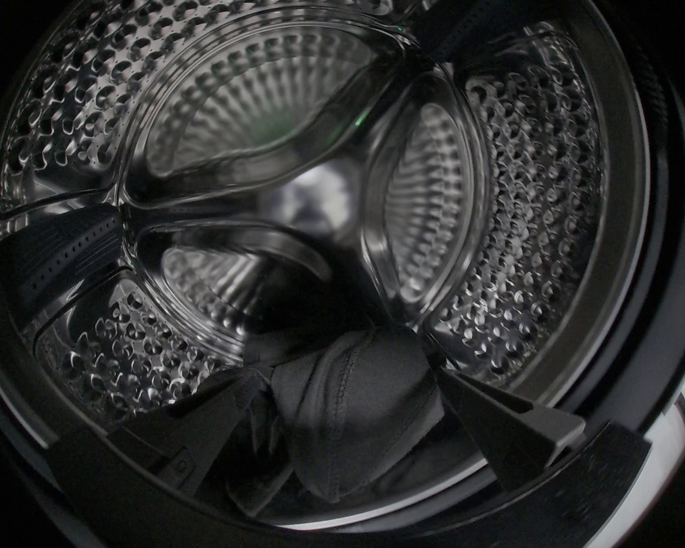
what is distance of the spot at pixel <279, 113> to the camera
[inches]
5.6in
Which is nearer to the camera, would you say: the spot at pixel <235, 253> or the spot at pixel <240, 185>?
the spot at pixel <240, 185>
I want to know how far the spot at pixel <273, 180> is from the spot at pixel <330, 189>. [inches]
2.2in
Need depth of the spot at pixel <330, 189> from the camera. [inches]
7.0in
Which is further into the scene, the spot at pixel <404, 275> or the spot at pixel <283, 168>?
the spot at pixel <404, 275>
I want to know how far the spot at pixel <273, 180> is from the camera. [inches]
6.5in
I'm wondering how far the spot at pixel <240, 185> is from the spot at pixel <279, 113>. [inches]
3.1in
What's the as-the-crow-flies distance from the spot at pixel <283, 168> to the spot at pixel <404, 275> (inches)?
8.0in
